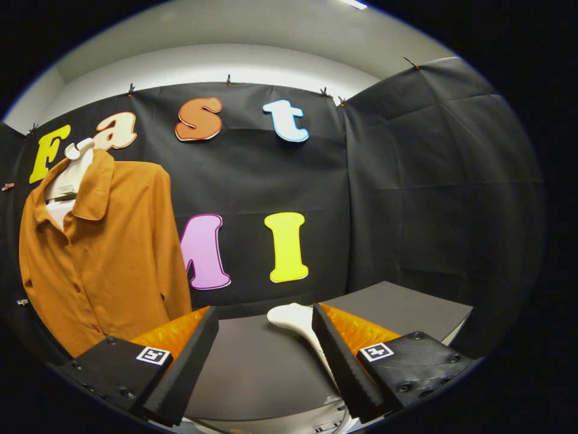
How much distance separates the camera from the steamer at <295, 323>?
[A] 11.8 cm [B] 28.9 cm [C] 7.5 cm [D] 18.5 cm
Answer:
B
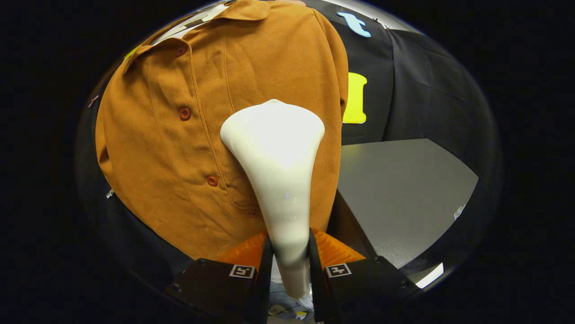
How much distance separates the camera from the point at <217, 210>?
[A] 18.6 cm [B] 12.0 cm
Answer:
A
